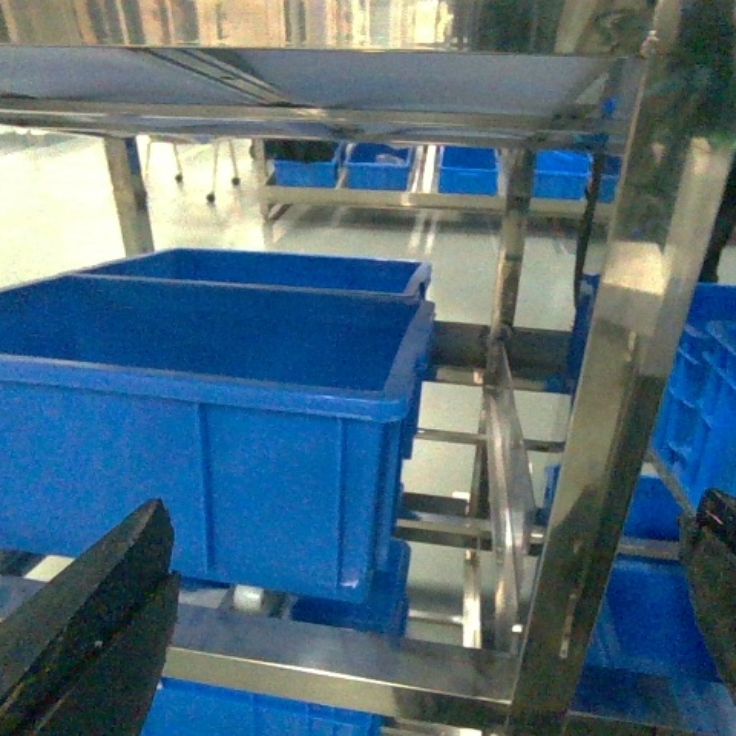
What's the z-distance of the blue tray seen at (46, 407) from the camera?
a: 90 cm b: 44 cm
b

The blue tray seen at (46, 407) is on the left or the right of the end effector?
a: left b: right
a

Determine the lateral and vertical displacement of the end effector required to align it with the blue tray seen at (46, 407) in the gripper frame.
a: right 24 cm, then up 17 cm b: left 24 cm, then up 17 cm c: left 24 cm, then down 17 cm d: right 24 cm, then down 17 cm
c

